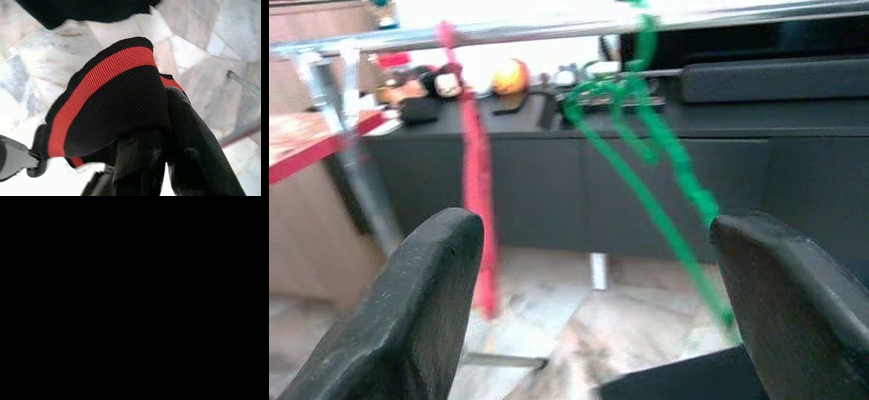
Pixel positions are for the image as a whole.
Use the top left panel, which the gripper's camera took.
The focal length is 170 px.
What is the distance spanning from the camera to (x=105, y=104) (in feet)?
0.220

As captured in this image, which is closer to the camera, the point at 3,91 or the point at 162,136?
the point at 162,136

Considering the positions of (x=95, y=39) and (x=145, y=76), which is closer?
(x=145, y=76)

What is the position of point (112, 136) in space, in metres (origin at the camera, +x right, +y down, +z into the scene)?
(-0.007, 0.015, 0.061)

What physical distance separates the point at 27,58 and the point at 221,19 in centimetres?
91.5

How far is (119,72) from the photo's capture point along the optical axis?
0.068 m

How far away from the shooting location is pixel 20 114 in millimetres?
664

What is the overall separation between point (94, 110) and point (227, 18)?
0.969 m

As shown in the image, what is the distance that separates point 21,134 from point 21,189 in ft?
0.663

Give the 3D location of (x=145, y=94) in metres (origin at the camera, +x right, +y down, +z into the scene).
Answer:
(0.005, -0.001, 0.062)

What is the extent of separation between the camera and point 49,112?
0.345 ft

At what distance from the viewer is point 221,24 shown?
2.639 ft

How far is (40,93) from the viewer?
67.9cm

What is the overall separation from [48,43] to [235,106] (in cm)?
86.9

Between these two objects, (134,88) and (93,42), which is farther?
(93,42)

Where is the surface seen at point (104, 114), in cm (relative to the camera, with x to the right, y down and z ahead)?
(-1.1, 0.7, 6.6)

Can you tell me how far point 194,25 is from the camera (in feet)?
2.566

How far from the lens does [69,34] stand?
0.719 meters

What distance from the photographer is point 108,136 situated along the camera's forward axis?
0.205 feet

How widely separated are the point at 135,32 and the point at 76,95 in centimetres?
72.3
